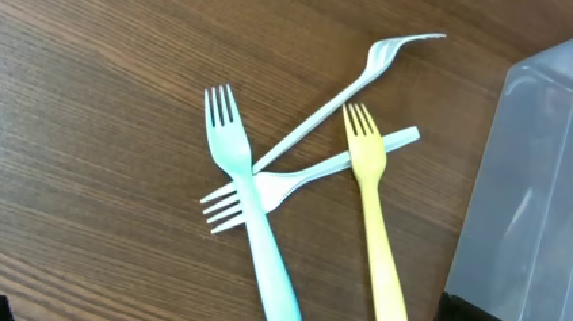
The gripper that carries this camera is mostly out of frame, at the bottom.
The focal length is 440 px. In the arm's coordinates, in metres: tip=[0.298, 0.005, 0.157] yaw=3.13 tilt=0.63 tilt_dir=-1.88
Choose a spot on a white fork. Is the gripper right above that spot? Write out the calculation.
White fork: at (275, 184)
Where the gripper would land: (162, 256)
Offset right in the picture ≈ 0.068 m
Offset up in the picture ≈ 0.044 m
Picture right, in the arm's axes = (cos(yaw), sin(yaw)) = (cos(3.13), sin(3.13)) = (-1.000, 0.012)
Picture up, in the arm's axes = (-sin(yaw), cos(yaw)) = (-0.012, -1.000)
Move = offset right · picture right + offset up · picture up = 0.068 · (-1.000, 0.012) + 0.044 · (-0.012, -1.000) = (-0.069, -0.043) m
Goal = tip + move = (0.298, 0.005) + (-0.069, -0.043) = (0.229, -0.038) m
Distance to move = √((-0.069)² + (-0.043)²) = 0.081 m
Lined up (within 0.02 m)? 0.081 ≥ 0.02, so no
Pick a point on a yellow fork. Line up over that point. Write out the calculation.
Yellow fork: at (363, 134)
Where the gripper would land: (162, 256)
Offset right in the picture ≈ 0.130 m
Offset up in the picture ≈ 0.079 m
Picture right, in the arm's axes = (cos(yaw), sin(yaw)) = (cos(3.13), sin(3.13)) = (-1.000, 0.012)
Picture up, in the arm's axes = (-sin(yaw), cos(yaw)) = (-0.012, -1.000)
Move = offset right · picture right + offset up · picture up = 0.130 · (-1.000, 0.012) + 0.079 · (-0.012, -1.000) = (-0.131, -0.077) m
Goal = tip + move = (0.298, 0.005) + (-0.131, -0.077) = (0.167, -0.072) m
Distance to move = √((-0.131)² + (-0.077)²) = 0.152 m
Lined up already (within 0.02 m)? 0.152 ≥ 0.02, so no
